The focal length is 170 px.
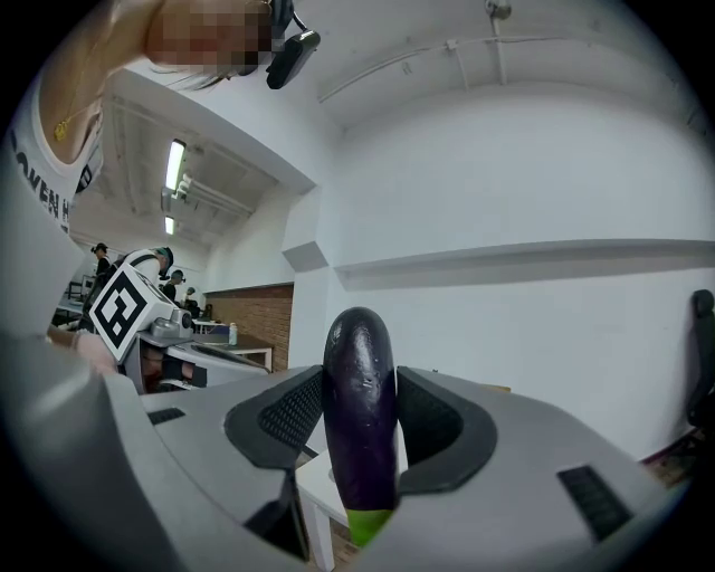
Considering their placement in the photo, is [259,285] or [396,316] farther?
[259,285]

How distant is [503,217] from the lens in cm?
69.0

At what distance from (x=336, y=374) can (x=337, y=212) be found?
1.397 m

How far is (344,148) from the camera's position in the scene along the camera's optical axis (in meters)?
1.498

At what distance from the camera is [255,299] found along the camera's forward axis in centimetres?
225.5

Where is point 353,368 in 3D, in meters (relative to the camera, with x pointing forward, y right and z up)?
(0.096, -0.005, -0.051)

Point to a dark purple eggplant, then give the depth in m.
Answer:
(361, 401), 0.087 m

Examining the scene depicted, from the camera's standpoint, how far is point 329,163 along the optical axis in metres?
1.390

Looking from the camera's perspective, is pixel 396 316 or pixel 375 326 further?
pixel 396 316

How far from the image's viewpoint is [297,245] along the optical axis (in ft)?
3.989

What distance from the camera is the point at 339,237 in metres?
1.256

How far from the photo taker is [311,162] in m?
1.211

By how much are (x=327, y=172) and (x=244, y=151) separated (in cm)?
73.8

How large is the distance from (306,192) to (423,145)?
103.1 centimetres

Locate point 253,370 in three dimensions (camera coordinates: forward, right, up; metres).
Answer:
(0.138, -0.106, -0.085)

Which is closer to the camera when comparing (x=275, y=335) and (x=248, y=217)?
(x=275, y=335)

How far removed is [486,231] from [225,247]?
482.2cm

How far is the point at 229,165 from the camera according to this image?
6.440 feet
